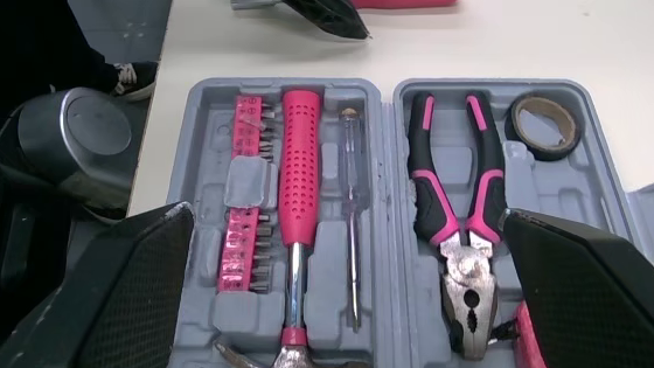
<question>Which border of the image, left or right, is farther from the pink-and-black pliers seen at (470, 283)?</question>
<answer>Left</answer>
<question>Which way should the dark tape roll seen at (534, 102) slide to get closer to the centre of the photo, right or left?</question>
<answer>Left</answer>
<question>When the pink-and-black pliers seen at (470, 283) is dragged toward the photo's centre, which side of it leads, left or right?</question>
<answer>Left</answer>
